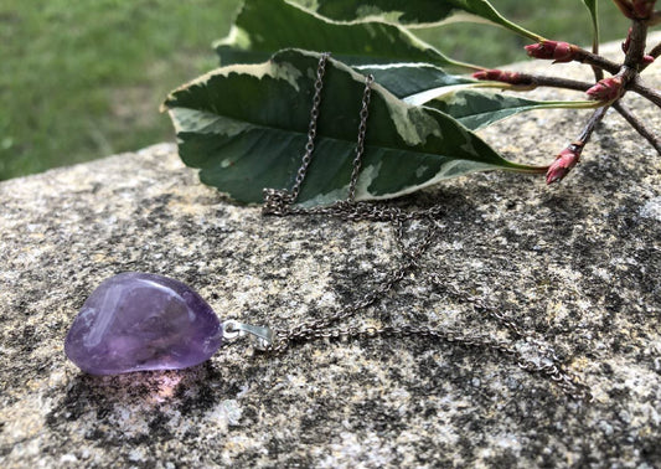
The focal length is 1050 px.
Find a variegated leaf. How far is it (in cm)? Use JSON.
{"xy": [275, 132], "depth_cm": 21.3}
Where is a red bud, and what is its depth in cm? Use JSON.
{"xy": [501, 77], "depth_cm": 19.9}
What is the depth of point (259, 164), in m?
0.213
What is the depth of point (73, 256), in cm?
20.2
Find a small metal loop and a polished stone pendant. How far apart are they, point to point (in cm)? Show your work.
Small metal loop: pixel (248, 329), depth ≈ 17.6 cm
Polished stone pendant: pixel (143, 326), depth ≈ 17.0 cm
Offset in the image plane ≈ 1.7 cm
Depth offset = 17.6 - 17.0 = 0.6 cm
Straight-line distance = √(offset in the image plane² + depth offset²) = √(1.7² + 0.6²) = 1.8 cm
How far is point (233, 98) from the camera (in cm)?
21.2
